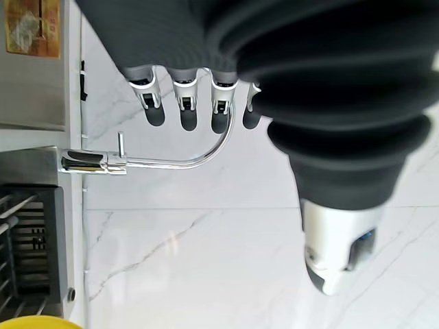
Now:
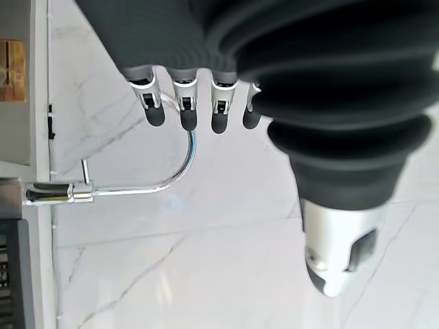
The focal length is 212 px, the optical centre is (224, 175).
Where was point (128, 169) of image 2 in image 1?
[158, 140]
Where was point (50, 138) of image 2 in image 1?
[82, 99]
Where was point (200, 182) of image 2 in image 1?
[228, 161]
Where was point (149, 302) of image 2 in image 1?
[168, 268]
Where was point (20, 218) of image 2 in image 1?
[56, 186]
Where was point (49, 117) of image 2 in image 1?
[81, 75]
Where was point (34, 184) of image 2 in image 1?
[69, 151]
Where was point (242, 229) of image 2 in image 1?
[263, 212]
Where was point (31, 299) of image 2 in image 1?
[64, 261]
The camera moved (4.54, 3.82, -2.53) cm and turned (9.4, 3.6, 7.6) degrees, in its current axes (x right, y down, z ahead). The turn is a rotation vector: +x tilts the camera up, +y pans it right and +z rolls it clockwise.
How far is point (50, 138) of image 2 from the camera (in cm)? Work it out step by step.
Match in image 1: (82, 99)
Lens distortion: small
Without the rotation = (82, 99) rotated by (-9.4, -3.6, -7.6) degrees = (61, 154)
Shift in y = 154 - 138 = 16 px
Pixels from centre = 154 - 175 = -21 px
Depth = (focal length × move down - pixels from centre × move ahead) / shift = (212 × 3.82 - (-21) × (-2.53)) / 16 = (809.84 - 53.13) / 16 = 756.71 / 16 = 47.3 cm
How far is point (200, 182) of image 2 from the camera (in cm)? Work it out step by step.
Match in image 1: (228, 161)
Lens distortion: small
Without the rotation = (228, 161) rotated by (-9.4, -3.6, -7.6) degrees = (215, 196)
Shift in x = 215 - 200 = 15 px
Pixels from centre = 215 - 224 = -9 px
Depth = (focal length × move right - pixels from centre × move ahead) / shift = (212 × 4.54 - (-9) × (-2.53)) / 15 = (962.48 - 22.77) / 15 = 939.71 / 15 = 62.6 cm
